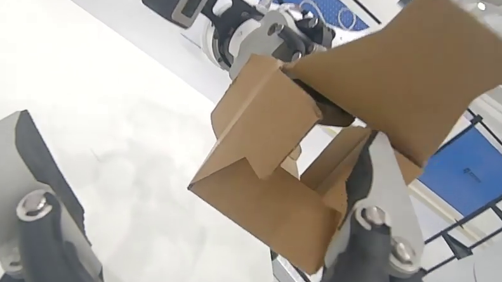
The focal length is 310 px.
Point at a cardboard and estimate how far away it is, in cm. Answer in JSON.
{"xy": [409, 78], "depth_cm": 10.4}
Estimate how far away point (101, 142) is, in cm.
40.6
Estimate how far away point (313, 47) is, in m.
0.209
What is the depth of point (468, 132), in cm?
330.7
